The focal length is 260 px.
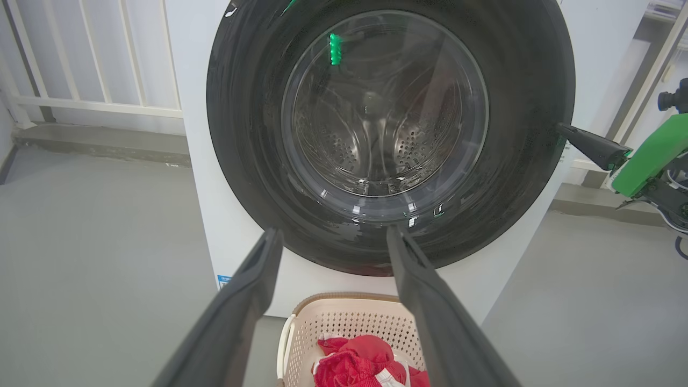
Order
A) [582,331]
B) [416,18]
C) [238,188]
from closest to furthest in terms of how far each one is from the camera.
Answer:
[416,18]
[238,188]
[582,331]

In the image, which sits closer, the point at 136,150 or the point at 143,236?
the point at 143,236

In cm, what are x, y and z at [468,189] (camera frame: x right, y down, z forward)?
(19.1, -2.9, 40.2)

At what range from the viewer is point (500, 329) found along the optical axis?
2.244ft

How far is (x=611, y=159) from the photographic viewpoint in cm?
26.7

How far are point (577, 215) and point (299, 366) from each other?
5.057 ft

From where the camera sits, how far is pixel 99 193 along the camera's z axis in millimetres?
1054

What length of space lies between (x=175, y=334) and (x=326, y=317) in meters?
0.348

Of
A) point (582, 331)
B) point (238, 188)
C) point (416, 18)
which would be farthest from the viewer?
point (582, 331)

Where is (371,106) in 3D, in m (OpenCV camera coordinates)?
(0.042, -0.159, 0.409)

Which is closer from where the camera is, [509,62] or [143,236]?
[509,62]

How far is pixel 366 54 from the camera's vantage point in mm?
360

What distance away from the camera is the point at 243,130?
38.1 cm

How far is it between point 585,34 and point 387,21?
9.94 inches

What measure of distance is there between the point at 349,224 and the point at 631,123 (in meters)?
1.809

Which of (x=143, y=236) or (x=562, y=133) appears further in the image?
(x=143, y=236)

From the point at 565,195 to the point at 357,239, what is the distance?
1430mm

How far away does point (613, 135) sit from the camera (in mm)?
1340

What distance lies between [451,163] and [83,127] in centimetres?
195.3

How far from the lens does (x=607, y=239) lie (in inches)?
44.80

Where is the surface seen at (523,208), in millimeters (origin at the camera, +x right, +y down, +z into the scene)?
(262, 0, 379)

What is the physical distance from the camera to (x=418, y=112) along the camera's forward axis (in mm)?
399

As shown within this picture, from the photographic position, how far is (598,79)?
0.336 metres
